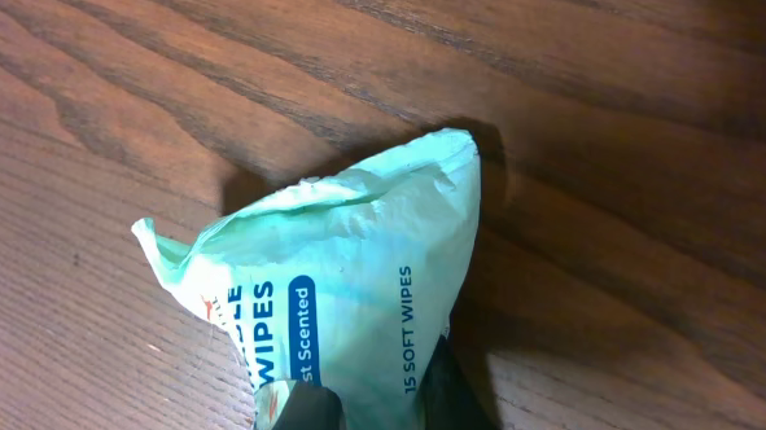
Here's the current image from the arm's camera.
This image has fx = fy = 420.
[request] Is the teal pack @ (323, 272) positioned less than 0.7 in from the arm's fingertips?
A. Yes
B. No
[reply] B
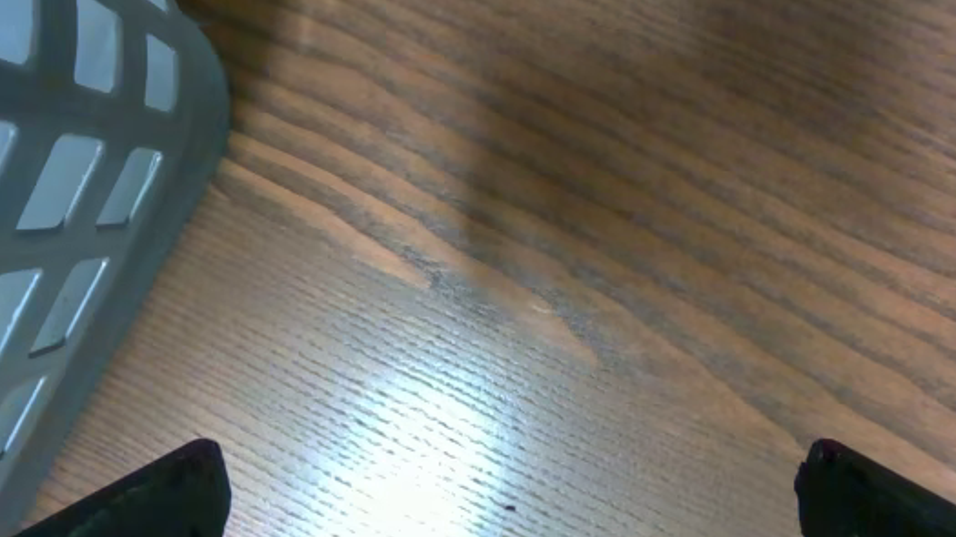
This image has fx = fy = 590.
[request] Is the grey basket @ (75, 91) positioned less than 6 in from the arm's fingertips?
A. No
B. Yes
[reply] B
